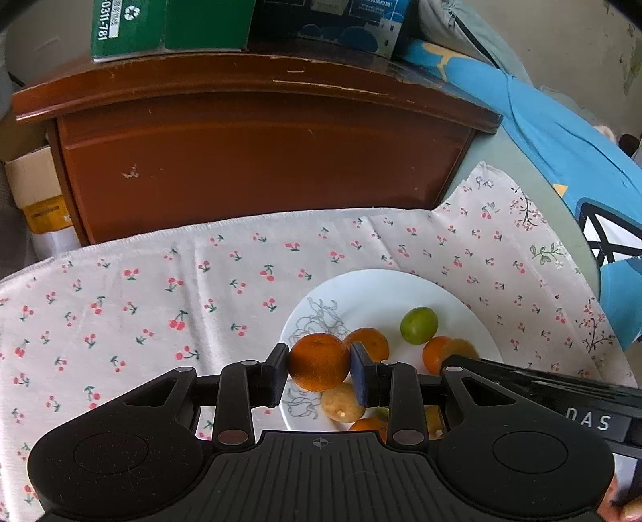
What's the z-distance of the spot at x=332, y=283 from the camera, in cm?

25.3 cm

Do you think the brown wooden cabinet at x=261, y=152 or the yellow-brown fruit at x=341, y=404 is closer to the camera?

the yellow-brown fruit

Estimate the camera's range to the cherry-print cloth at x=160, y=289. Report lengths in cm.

22.3 cm

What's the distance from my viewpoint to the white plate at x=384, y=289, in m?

0.268 m

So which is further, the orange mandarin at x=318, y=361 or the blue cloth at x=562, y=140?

the blue cloth

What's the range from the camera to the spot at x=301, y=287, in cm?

25.9 cm

